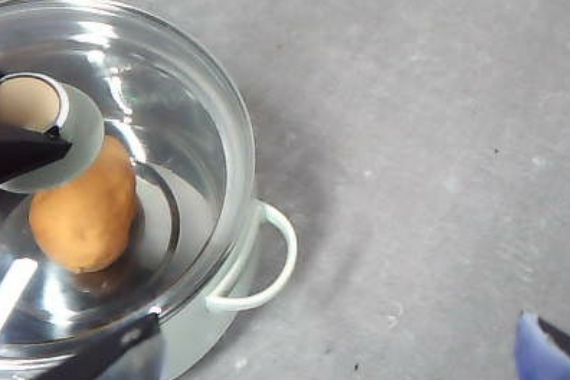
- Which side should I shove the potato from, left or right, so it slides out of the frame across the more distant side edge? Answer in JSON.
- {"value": "left"}
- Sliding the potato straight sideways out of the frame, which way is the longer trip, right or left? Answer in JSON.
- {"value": "right"}
